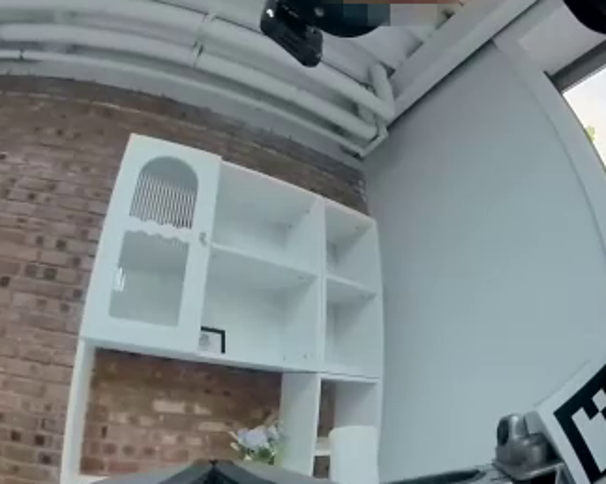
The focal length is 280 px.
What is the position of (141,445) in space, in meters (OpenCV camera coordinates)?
(-0.504, 0.668, 0.663)

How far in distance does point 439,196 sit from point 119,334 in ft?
5.033

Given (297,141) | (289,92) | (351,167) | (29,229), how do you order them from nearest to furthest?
1. (29,229)
2. (289,92)
3. (297,141)
4. (351,167)

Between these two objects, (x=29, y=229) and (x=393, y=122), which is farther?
(x=393, y=122)

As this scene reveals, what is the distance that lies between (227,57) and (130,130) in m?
0.620

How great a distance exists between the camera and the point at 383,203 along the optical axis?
179.6 centimetres

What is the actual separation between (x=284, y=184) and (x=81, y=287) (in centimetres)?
82.7

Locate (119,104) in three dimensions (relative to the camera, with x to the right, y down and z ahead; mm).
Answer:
(-837, -743, 1200)

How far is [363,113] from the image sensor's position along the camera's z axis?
174.6cm

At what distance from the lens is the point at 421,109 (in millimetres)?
1731

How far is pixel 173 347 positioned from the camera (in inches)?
23.76

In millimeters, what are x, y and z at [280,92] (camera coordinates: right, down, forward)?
(-78, -735, 1403)

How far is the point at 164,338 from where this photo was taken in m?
0.599

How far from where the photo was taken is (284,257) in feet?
4.002

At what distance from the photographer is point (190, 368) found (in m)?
0.879

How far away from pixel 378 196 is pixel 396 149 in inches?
12.07

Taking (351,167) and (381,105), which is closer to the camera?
(381,105)

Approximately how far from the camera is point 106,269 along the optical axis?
1.929 ft

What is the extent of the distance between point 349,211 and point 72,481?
1341 mm

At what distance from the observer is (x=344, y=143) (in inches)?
68.25

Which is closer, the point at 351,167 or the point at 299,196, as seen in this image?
the point at 299,196

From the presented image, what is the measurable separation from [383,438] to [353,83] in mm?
1717

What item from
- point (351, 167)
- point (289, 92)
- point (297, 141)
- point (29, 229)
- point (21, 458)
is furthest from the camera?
point (351, 167)
